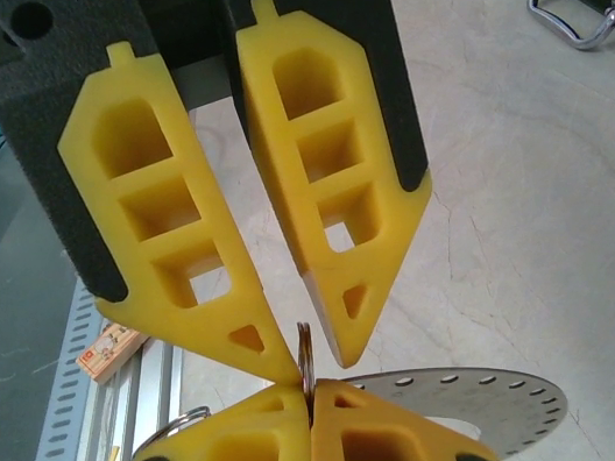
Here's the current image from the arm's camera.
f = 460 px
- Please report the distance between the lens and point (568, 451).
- 247 millimeters
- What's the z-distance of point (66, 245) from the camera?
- 71 millimeters
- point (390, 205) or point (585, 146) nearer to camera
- Point (390, 205)
